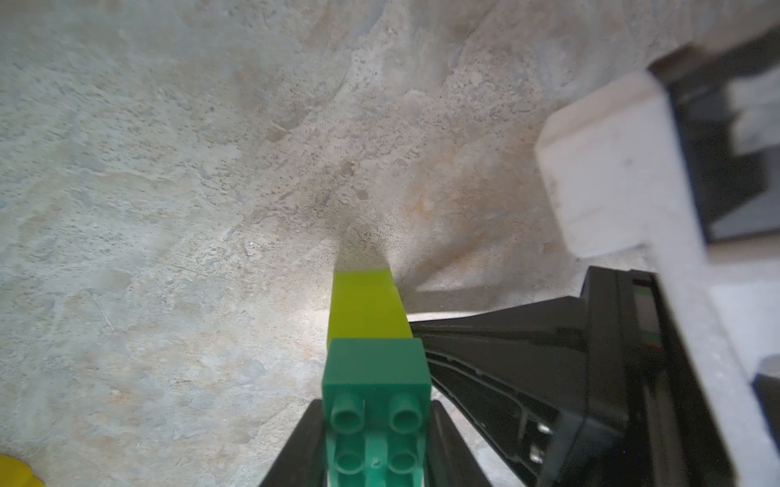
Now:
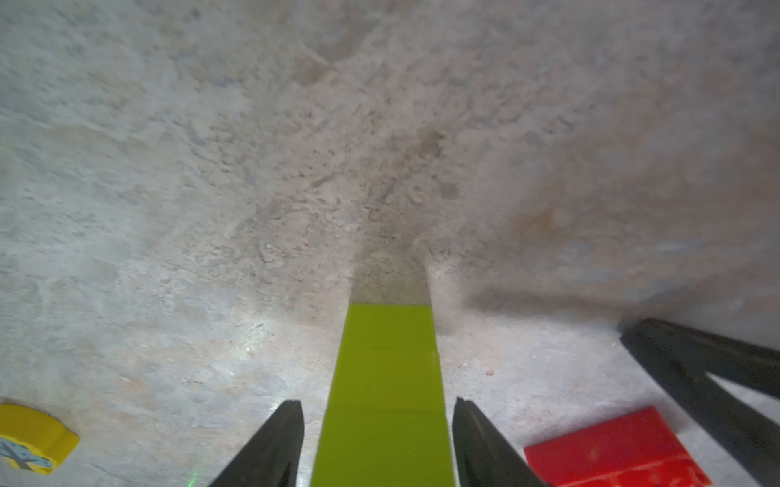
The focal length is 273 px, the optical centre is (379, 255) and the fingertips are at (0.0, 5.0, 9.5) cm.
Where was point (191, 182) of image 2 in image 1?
[199, 203]
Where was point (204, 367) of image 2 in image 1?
[193, 363]
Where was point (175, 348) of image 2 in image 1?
[169, 346]
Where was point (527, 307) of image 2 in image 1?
[426, 267]
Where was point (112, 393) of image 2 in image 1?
[98, 412]
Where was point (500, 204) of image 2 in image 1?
[393, 200]
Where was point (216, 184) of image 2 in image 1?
[216, 203]
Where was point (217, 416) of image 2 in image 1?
[200, 420]
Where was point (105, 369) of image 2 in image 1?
[97, 384]
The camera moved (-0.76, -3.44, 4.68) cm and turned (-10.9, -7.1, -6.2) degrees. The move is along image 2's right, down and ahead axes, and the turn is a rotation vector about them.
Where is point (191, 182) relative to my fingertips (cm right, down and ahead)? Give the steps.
Same point in image 1: (199, 203)
Lens distortion: small
Corrected for the turn = (199, 203) rotated by (10.9, 7.1, 6.2) degrees = (244, 135)
Disparity in x = 244 - 191 = 53 px
Pixels from centre = 244 - 379 = -135 px
Depth = (focal length * move right - pixels from centre * move ahead) / disparity = (273 * (-0.76) - (-135) * 4.68) / 53 = (-207.48 - (-631.8)) / 53 = 424.32 / 53 = 8.0 cm
Right of the camera = (x - centre x) * depth / focal length = (191 - 379) * 8.0 / 273 = -5.5 cm
Down from the camera = (y - centre y) * depth / focal length = (182 - 255) * 8.0 / 273 = -2.1 cm
Offset = (right, down, depth) - fingertips = (-5.5, -2.1, 8.0) - (0.0, 5.0, 9.5) = (-5.5, -7.1, -1.5) cm
Between the fingers? no
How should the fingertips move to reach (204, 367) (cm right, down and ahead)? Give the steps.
Same point in image 1: (193, 363)
Lens distortion: small
Corrected for the turn = (193, 363) rotated by (10.9, 7.1, 6.2) degrees = (239, 285)
Disparity in y = 285 - 367 = -82 px
Pixels from centre = 285 - 255 = 30 px
Depth = (focal length * move down - pixels from centre * move ahead) / disparity = (273 * (-3.44) - 30 * 4.68) / (-82) = (-939.12 - 140.4) / (-82) = -1079.52 / (-82) = 13.2 cm
Right of the camera ≈ -8.5 cm
Down from the camera ≈ 5.0 cm
Offset = (right, down, depth) - fingertips = (-8.5, 5.0, 13.2) - (0.0, 5.0, 9.5) = (-8.5, 0.0, 3.7) cm
Between the fingers? no
